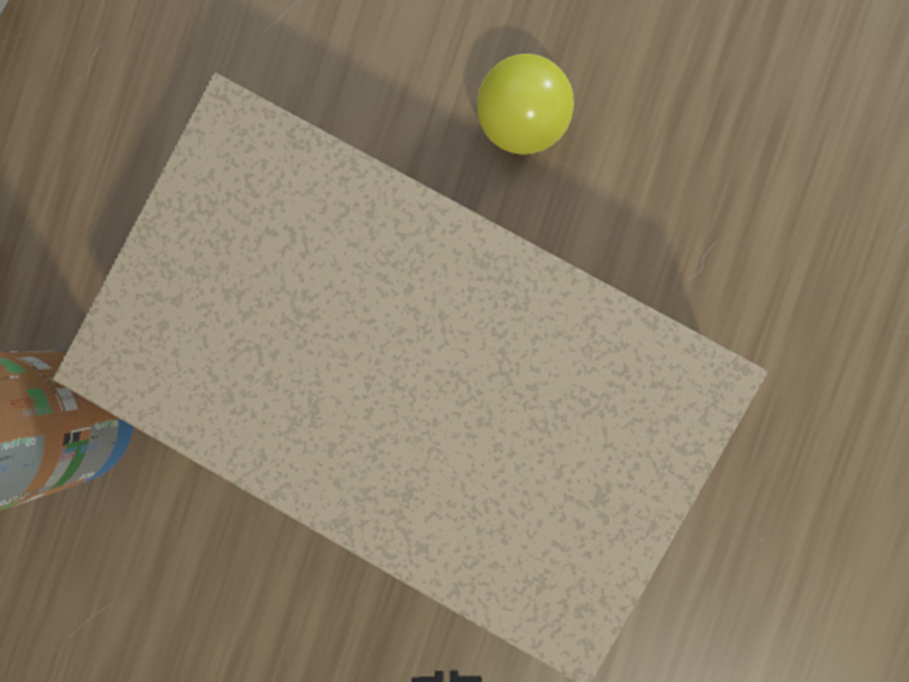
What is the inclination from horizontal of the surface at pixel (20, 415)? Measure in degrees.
90
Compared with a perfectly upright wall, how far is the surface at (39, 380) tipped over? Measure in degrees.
0
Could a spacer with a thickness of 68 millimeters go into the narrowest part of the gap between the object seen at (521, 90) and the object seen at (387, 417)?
no
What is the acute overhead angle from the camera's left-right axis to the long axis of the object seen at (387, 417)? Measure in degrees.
29
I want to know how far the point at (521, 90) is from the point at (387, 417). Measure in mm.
139
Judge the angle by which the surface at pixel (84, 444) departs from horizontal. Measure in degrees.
90
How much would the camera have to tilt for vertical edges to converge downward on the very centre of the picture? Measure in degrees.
5
